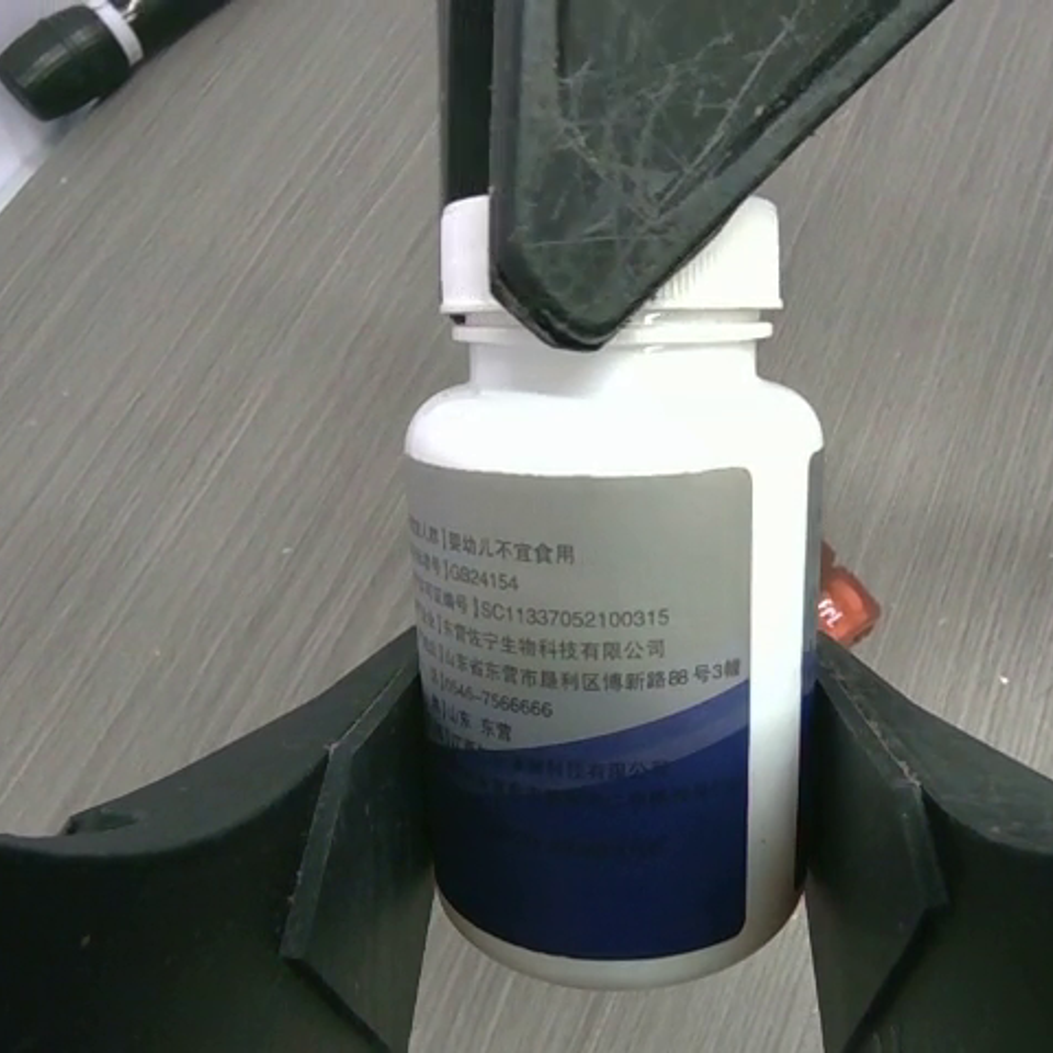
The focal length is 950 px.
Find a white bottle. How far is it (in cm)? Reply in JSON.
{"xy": [617, 461], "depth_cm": 9.5}
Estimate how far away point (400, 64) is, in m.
0.551
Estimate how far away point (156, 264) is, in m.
0.502
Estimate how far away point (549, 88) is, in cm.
8.2
